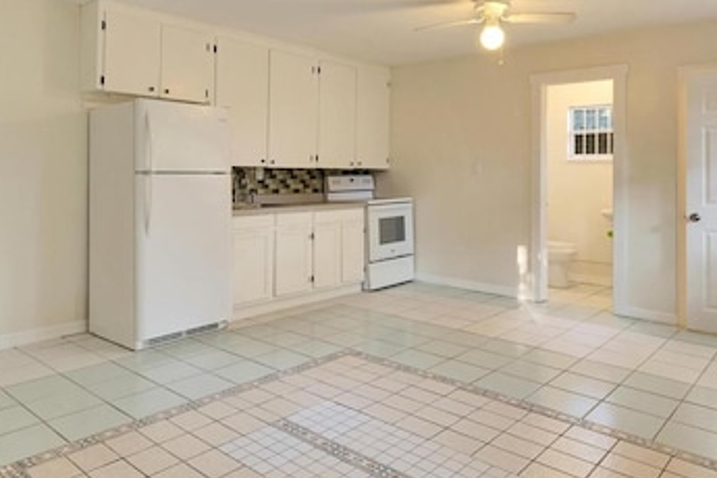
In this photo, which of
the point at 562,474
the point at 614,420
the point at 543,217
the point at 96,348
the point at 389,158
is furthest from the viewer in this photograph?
the point at 389,158

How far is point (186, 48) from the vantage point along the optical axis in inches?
166

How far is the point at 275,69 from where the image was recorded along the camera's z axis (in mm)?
4952

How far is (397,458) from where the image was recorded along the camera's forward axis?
255 cm

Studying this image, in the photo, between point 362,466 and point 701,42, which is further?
point 701,42

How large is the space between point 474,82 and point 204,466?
436cm

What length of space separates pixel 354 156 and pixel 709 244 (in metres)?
3.15

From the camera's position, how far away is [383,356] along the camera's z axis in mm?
3836

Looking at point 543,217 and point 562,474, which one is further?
point 543,217

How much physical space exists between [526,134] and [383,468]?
12.1 ft

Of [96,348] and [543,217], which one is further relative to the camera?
[543,217]

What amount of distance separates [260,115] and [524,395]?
3.06 meters

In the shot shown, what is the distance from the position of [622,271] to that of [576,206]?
1690mm

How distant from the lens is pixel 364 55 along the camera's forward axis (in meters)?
5.55

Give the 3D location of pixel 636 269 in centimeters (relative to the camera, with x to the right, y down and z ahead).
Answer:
(225, 21, 484)

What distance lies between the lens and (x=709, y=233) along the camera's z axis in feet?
14.6

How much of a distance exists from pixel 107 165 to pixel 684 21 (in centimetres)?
448

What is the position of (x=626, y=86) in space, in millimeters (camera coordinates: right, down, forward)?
(2214, -1288, 4711)

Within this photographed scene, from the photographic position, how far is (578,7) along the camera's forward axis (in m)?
3.90

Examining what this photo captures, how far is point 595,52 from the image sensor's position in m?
4.82

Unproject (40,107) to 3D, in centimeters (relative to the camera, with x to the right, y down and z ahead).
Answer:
(-219, -92, 376)

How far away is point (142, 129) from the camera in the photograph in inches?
145

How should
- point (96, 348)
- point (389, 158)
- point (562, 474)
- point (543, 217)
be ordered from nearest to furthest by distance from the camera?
point (562, 474) < point (96, 348) < point (543, 217) < point (389, 158)
